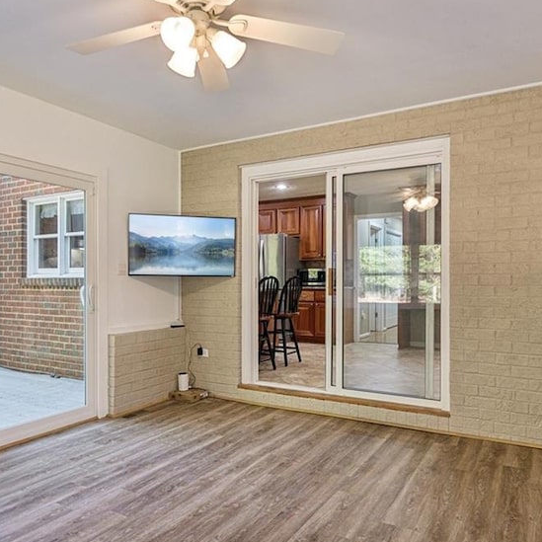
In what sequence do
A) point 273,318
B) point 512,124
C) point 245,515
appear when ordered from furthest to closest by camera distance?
point 273,318
point 512,124
point 245,515

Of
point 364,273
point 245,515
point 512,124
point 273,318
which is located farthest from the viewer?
point 273,318

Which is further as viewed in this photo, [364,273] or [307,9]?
[364,273]

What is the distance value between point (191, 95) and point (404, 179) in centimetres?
183

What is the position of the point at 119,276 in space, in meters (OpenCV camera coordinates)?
(-1.39, 0.06, 4.18)

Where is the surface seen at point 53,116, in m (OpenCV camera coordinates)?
(-1.70, -1.20, 3.62)

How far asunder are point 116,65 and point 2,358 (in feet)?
7.20

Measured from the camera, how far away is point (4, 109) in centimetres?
328

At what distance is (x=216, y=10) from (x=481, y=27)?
142 cm

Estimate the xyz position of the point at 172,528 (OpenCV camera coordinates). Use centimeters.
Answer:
(-48, 125, 216)

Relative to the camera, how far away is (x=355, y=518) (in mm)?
2252

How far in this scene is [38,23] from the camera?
245 centimetres

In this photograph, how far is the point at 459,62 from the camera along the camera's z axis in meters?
2.88

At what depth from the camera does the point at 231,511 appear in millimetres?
2317

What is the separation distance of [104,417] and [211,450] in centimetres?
129

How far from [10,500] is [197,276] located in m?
2.41

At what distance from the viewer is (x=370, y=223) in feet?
13.0

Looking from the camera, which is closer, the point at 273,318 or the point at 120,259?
the point at 120,259

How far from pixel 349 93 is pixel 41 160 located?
2.38 metres

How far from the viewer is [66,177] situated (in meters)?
3.73

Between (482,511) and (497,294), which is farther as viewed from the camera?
(497,294)

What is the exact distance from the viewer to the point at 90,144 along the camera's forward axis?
12.8 feet

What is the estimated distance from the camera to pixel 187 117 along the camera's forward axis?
3.87m
